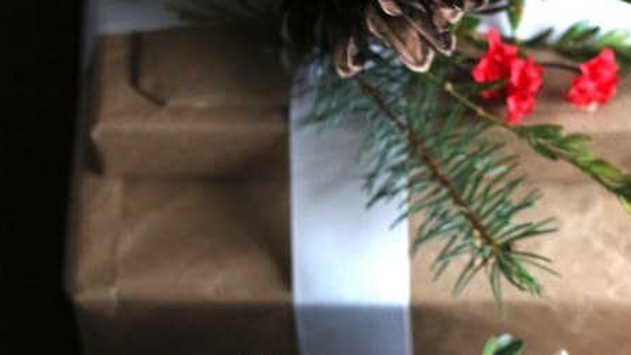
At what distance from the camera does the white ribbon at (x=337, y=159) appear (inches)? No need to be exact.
32in.
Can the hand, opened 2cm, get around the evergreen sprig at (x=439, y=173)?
No.
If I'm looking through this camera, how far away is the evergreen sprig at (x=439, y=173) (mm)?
779mm.
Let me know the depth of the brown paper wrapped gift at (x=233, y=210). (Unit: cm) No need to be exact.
83cm.
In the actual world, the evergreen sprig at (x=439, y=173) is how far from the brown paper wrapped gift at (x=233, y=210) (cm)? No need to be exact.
9cm.
